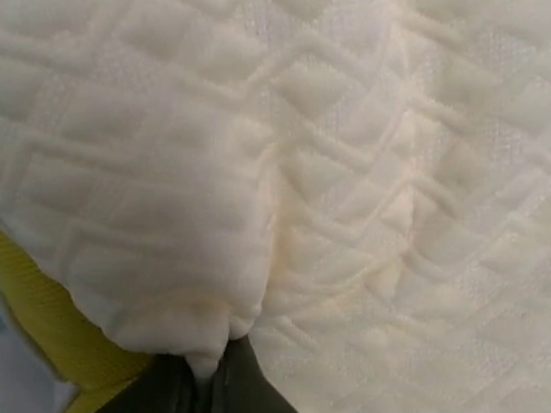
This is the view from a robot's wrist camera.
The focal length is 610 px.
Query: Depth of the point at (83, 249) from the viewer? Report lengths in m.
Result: roughly 0.116 m
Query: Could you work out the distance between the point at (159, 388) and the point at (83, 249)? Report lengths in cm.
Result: roughly 3.6 cm
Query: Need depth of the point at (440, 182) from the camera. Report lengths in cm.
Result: roughly 15.7 cm
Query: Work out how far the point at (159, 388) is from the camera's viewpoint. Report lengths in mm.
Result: roughly 94 mm
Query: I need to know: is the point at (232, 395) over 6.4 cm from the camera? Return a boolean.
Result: true
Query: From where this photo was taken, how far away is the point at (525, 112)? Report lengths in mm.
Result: roughly 154 mm
